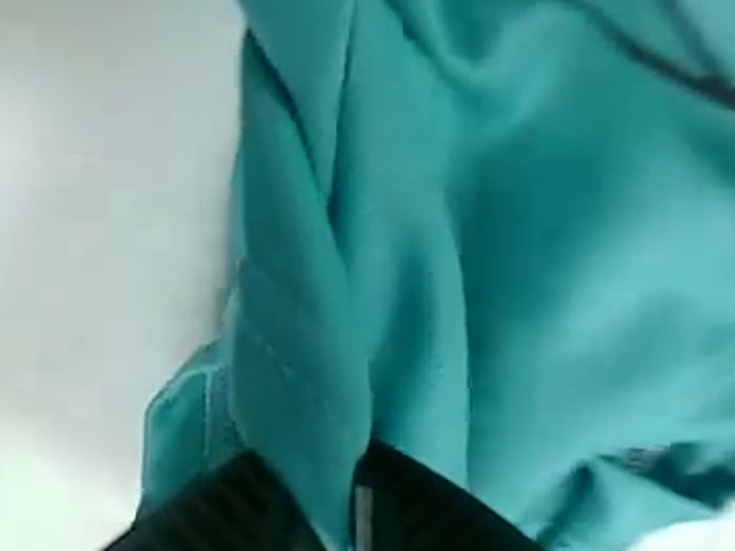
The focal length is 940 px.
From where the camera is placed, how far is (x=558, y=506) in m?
0.195

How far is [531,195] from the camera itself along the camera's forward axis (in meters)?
0.172

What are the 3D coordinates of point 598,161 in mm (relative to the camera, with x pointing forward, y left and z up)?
(168, -41, 20)

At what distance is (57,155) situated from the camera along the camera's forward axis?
0.176 metres

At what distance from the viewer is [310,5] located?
0.511 feet

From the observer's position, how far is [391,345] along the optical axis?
168mm

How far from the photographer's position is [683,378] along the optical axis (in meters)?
0.180

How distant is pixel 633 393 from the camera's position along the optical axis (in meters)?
0.179

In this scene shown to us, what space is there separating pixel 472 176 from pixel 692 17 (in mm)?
46

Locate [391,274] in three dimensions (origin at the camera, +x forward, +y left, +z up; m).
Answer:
(0.166, -0.004, 0.000)

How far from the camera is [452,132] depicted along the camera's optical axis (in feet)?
0.556

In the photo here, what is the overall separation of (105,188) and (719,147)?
112 millimetres

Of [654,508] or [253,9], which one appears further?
[654,508]

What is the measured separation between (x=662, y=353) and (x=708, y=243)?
2.3 cm

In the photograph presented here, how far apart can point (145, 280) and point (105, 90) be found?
3.7 cm

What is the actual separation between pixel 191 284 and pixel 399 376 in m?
0.047

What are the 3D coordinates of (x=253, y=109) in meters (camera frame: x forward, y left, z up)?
(0.165, 0.020, 0.029)

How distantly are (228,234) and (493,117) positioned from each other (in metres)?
0.054

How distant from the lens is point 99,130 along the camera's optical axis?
0.571 feet
